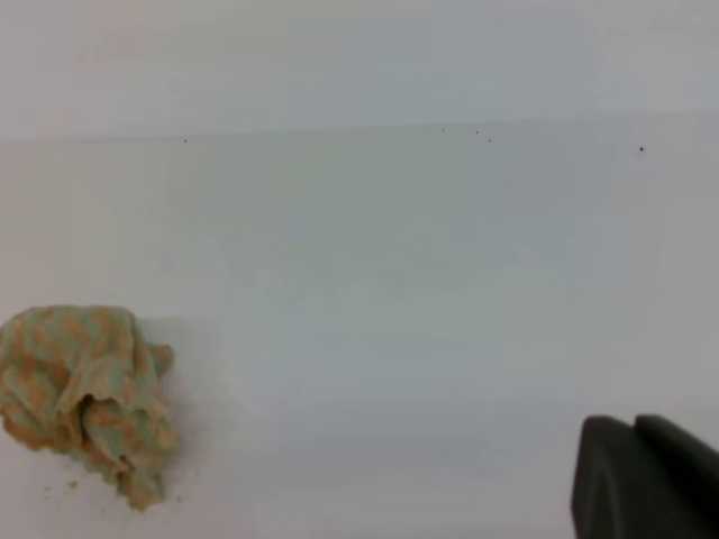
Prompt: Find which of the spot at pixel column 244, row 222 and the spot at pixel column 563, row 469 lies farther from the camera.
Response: spot at pixel column 244, row 222

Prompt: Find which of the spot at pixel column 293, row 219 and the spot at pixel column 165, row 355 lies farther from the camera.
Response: spot at pixel column 293, row 219

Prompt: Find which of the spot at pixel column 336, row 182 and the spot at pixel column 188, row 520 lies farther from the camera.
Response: spot at pixel column 336, row 182

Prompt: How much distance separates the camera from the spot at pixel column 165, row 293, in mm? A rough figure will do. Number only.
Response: 340

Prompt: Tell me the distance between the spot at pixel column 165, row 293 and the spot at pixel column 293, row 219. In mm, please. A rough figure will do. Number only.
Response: 93

